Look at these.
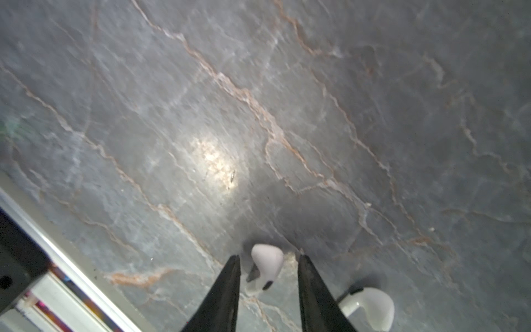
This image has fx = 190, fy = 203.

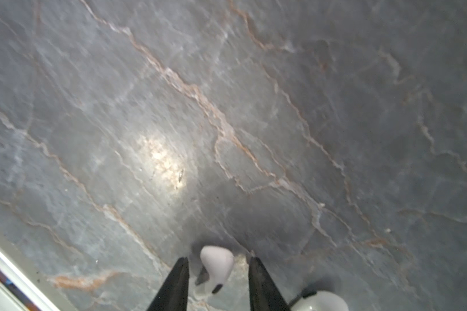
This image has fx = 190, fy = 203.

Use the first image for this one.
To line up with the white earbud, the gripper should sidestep right.
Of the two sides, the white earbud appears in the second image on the right.
